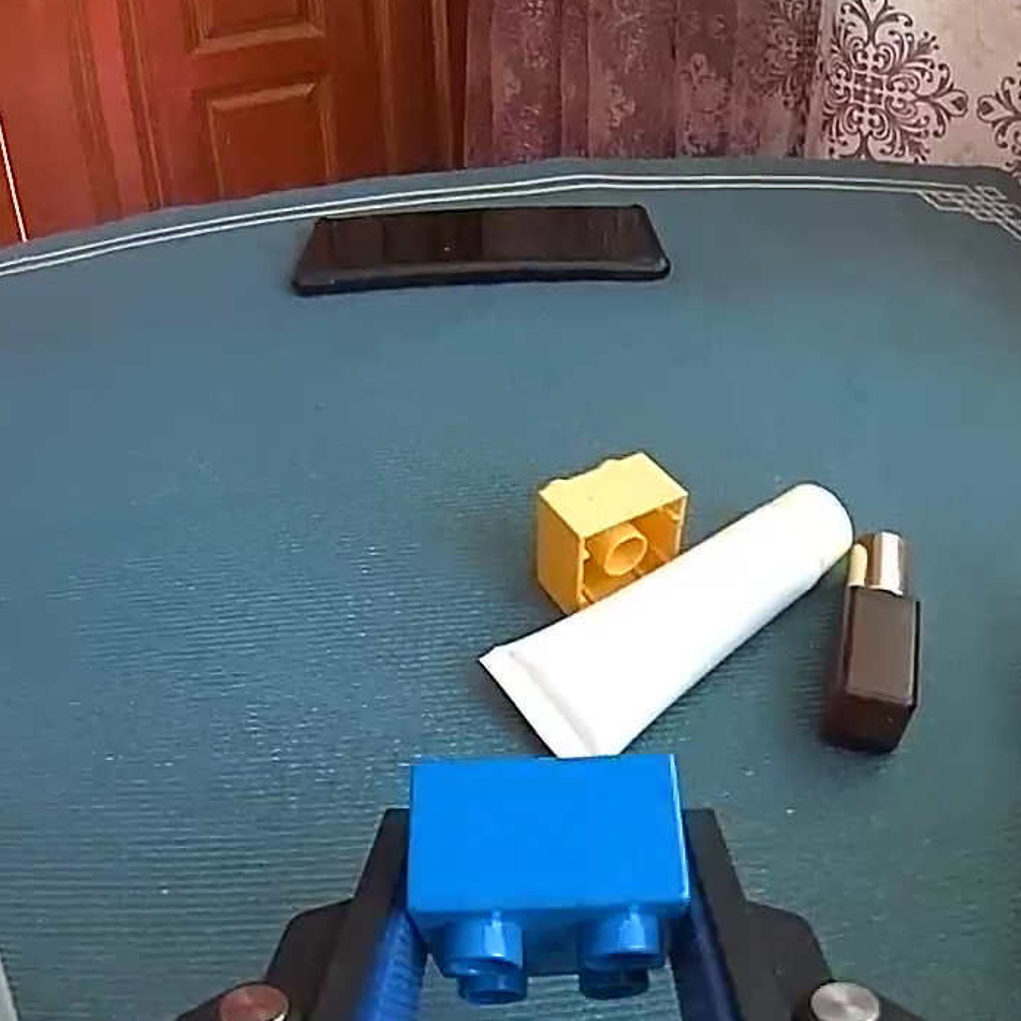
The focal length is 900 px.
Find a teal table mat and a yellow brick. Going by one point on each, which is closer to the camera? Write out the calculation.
Teal table mat: pixel (121, 559), depth ≈ 24.8 cm
Yellow brick: pixel (609, 536), depth ≈ 21.8 cm
Depths: 21.8 < 24.8
Closer: yellow brick
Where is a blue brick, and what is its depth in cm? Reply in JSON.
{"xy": [546, 829], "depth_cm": 10.2}
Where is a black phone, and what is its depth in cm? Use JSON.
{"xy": [481, 250], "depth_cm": 37.5}
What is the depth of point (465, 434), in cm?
28.9
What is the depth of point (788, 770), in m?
0.197
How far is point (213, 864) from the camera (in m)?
0.180
